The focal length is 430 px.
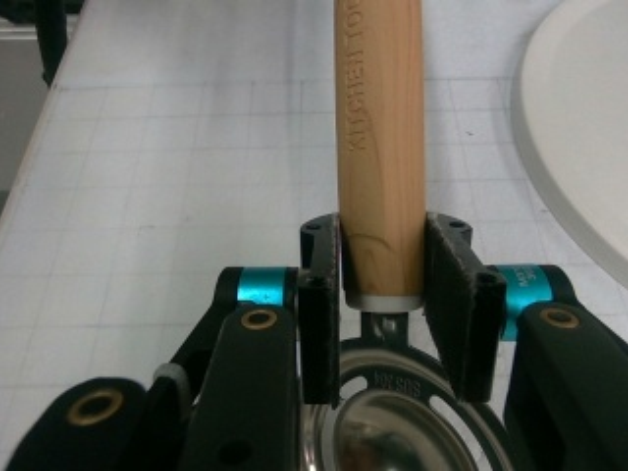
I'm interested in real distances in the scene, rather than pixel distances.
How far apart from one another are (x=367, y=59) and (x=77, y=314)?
0.443 feet

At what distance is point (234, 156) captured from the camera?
0.188m

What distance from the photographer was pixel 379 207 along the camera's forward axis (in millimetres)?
88

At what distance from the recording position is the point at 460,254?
0.078 metres

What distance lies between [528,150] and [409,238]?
0.377ft

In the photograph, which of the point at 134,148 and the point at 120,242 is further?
the point at 134,148

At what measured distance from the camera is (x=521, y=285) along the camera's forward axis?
72 mm

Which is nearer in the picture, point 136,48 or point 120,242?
point 120,242

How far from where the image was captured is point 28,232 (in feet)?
0.578

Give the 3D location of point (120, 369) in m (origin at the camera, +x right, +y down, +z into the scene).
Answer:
(-0.065, 0.046, 0.148)

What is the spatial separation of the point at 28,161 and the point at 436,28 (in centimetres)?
20.7

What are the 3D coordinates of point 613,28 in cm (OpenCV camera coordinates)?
(14.5, -10.1, 19.7)

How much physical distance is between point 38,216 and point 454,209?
0.169 metres

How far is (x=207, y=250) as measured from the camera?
0.167m

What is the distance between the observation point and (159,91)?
0.209 meters

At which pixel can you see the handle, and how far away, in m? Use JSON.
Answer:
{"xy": [379, 146], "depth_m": 0.087}

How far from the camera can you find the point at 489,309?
69 mm

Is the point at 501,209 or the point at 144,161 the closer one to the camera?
the point at 501,209
